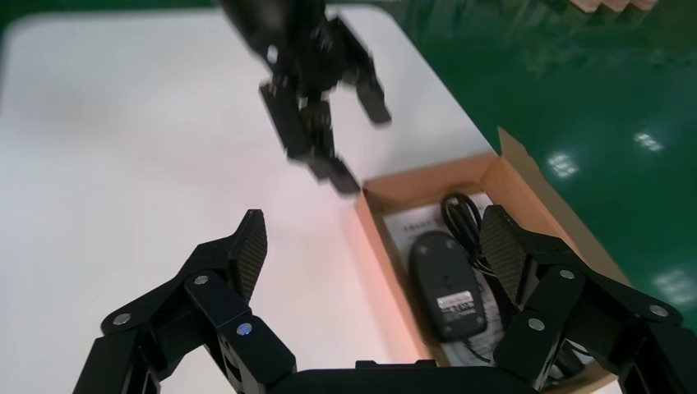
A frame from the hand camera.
1. The mouse at [444, 283], length end to end?
0.115 m
2. Please tell me the depth of the mouse at [444, 283] as seen from the camera.
0.374 m
